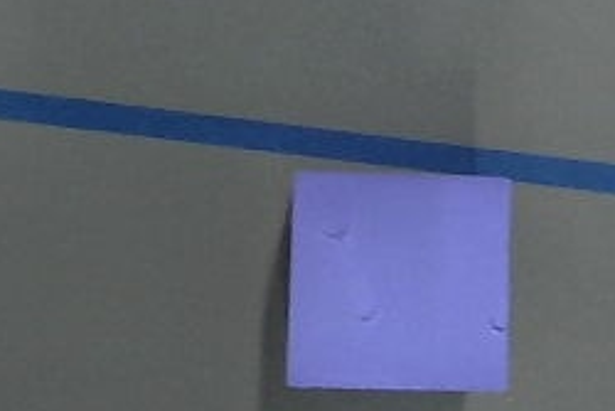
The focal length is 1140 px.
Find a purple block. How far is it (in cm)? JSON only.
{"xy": [397, 252], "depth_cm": 28.2}
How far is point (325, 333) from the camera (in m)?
0.280
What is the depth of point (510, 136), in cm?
34.4
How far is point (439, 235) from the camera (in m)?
0.282
